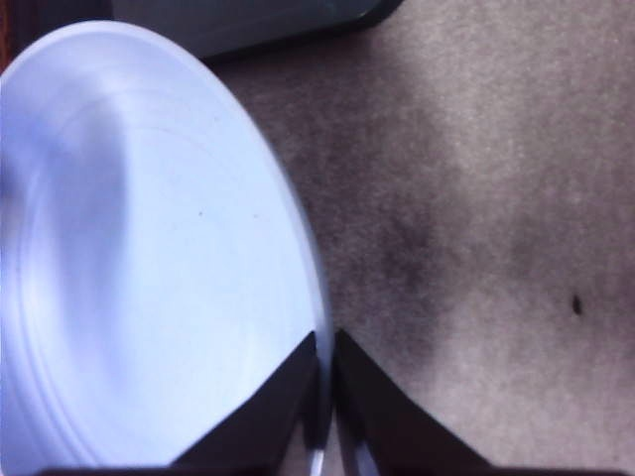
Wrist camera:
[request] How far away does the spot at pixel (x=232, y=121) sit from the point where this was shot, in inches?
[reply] Around 5.4 inches.
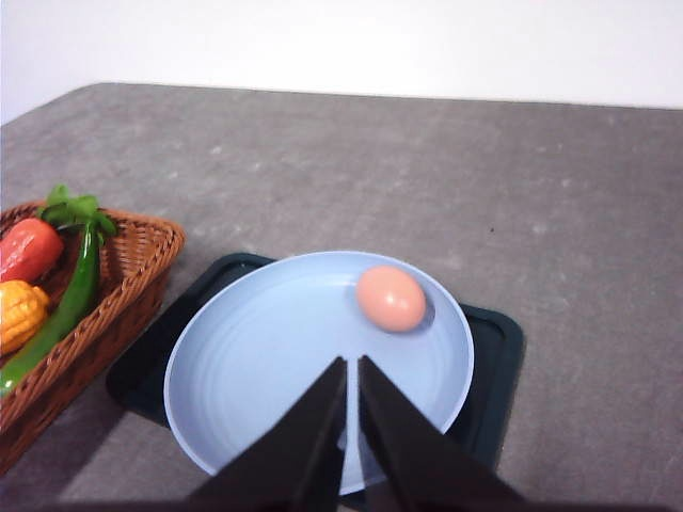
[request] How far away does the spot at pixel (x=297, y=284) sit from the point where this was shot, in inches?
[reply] Around 15.3 inches.
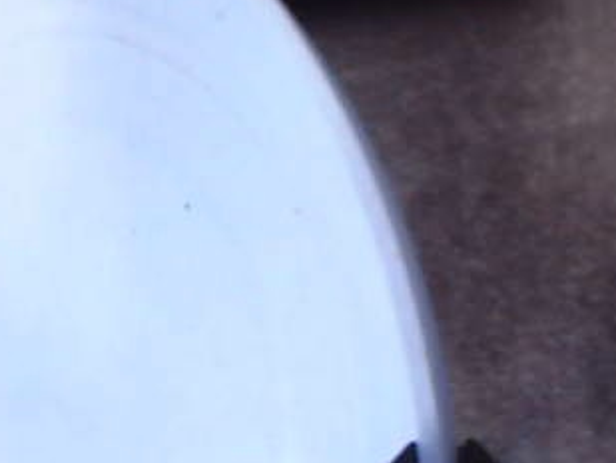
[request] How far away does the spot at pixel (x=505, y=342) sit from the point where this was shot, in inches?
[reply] Around 6.6 inches.
